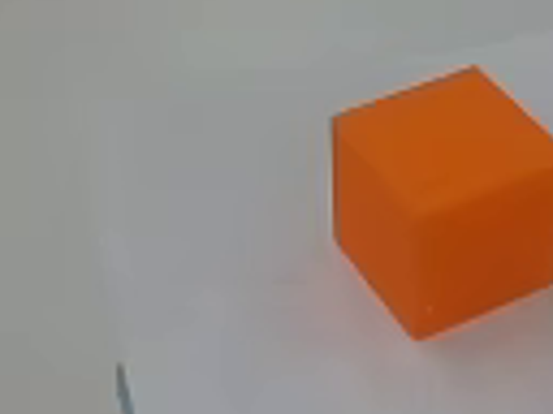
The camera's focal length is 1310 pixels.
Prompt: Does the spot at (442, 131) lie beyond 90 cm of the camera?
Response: no

